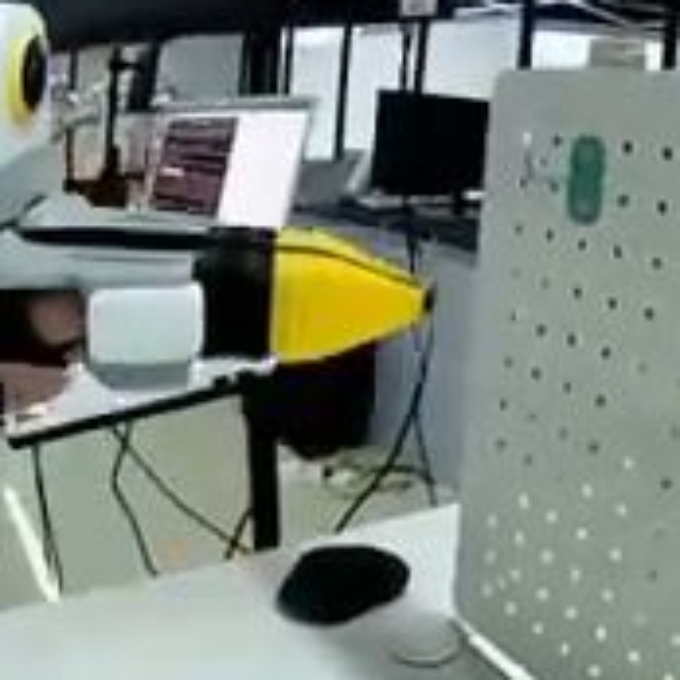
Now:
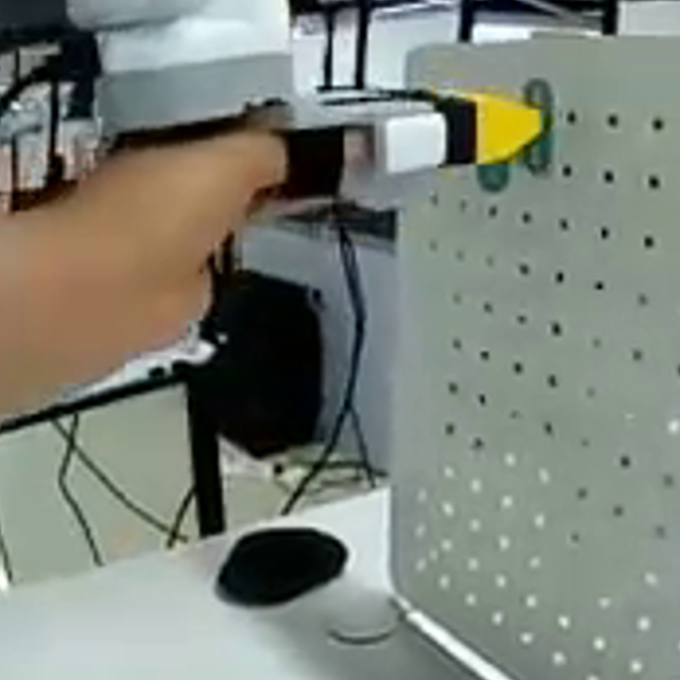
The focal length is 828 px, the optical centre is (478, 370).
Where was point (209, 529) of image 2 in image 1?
[266, 542]
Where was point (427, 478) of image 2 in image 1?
[491, 500]
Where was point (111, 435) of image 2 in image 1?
[168, 443]
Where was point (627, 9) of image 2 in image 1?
out of view
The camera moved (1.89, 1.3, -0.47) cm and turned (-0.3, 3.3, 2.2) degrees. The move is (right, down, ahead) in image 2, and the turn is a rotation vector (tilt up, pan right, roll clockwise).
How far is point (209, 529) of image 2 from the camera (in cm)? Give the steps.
Match in image 1: (266, 542)
Lens distortion: too large to triangulate
Depth ≈ 94.1 cm
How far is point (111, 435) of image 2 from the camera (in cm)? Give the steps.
Match in image 1: (168, 443)
Lens distortion: too large to triangulate
Depth ≈ 280.0 cm
